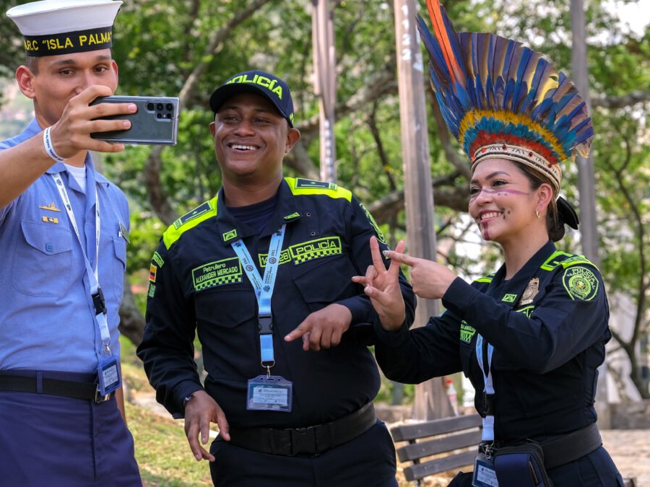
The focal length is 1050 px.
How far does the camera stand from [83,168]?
11.0 ft

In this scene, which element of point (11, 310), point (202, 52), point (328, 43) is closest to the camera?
point (11, 310)

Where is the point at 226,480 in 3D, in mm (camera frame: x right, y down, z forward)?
(-335, 807, 3575)

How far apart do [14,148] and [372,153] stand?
67.2 feet

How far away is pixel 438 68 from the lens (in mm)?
3767

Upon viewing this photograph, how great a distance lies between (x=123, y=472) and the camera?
315 centimetres

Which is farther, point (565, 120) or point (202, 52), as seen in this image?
point (202, 52)

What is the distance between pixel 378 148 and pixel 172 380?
1539cm

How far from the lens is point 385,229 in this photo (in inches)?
755

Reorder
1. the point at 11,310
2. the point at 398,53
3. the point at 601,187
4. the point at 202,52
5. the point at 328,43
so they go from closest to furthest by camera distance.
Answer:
1. the point at 11,310
2. the point at 398,53
3. the point at 328,43
4. the point at 202,52
5. the point at 601,187

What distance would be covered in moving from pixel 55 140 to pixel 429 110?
54.5 feet

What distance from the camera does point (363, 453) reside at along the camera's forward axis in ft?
11.8

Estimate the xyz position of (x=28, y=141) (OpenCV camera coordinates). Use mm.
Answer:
(-742, -255, 2628)

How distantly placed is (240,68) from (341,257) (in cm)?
1352

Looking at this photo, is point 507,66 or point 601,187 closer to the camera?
point 507,66

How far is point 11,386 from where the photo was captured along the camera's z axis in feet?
9.64

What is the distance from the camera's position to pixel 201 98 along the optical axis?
16235mm

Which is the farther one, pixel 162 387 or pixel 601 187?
pixel 601 187

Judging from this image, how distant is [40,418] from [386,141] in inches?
837

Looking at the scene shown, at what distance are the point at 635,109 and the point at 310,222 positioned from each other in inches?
654

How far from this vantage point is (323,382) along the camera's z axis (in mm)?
3569

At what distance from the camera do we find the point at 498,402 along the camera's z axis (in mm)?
3338

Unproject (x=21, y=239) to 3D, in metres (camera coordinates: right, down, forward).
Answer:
(-0.86, -0.01, 2.96)
